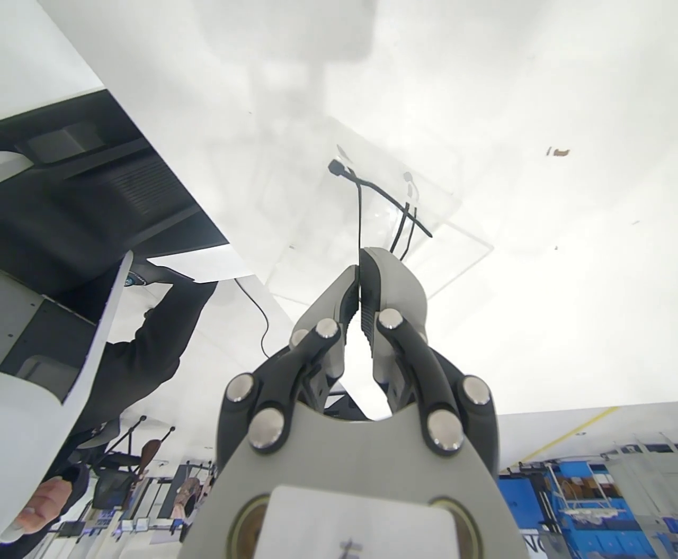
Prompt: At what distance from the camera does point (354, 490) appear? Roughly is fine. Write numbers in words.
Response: five centimetres

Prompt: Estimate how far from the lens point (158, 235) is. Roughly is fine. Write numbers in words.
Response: fifty-five centimetres

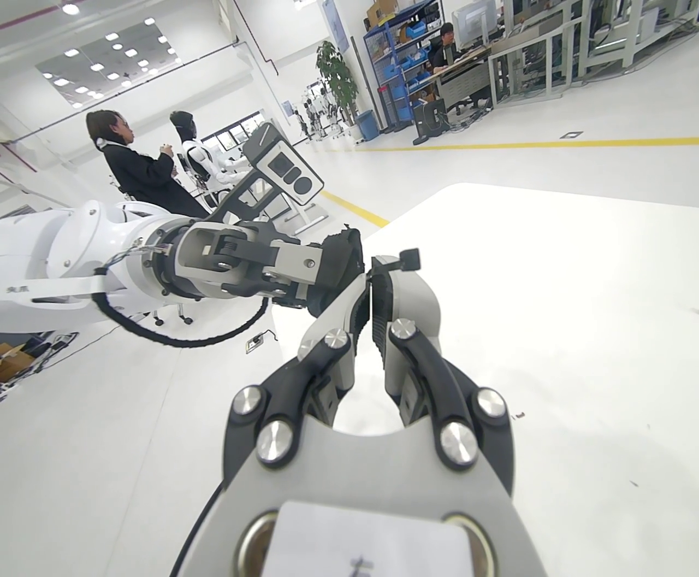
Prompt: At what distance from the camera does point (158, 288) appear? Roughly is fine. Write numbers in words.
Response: nineteen centimetres

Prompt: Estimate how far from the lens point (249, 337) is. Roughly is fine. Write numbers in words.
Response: one hundred sixty-nine centimetres

